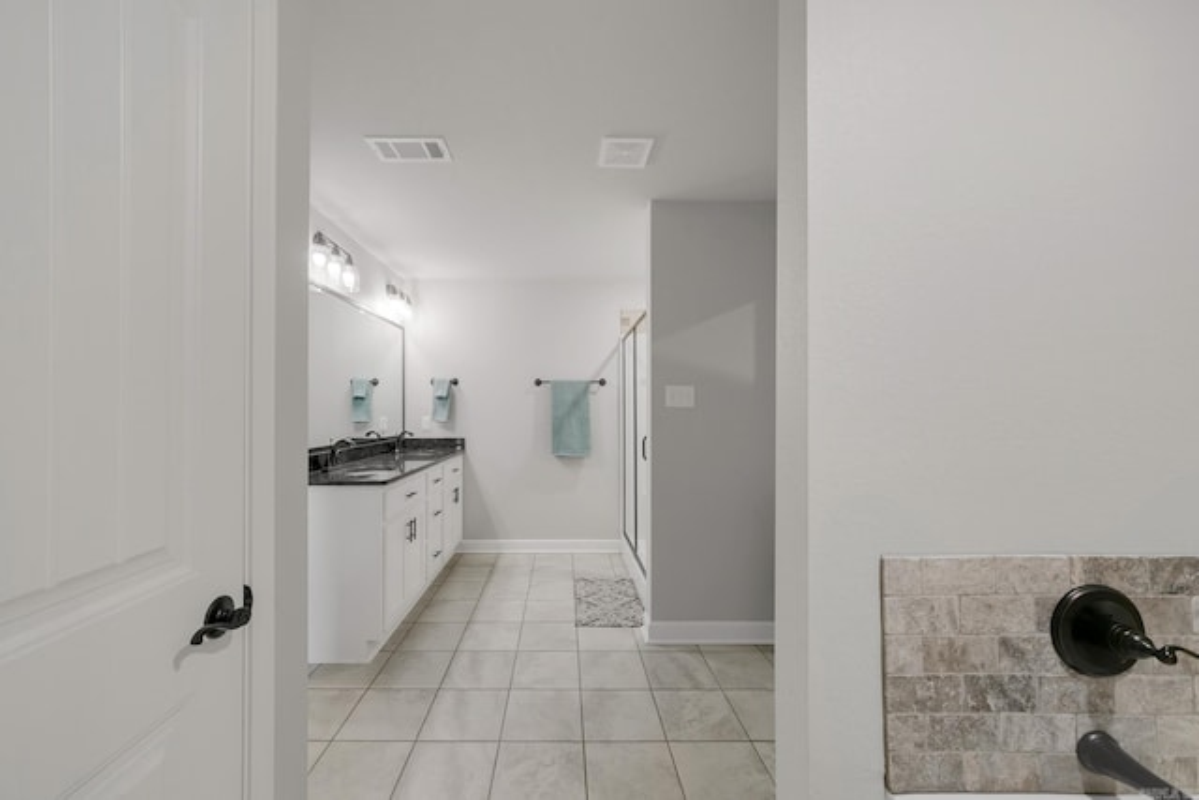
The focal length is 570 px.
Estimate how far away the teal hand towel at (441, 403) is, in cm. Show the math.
Opposite edges: (441, 378), (441, 423)
Real span ≈ 39.4 cm
Span in pixels = 423 − 378 = 45 px
Depth = focal length × real span ÷ span in pixels = 570 × 39.4 ÷ 45 = 499.1 cm
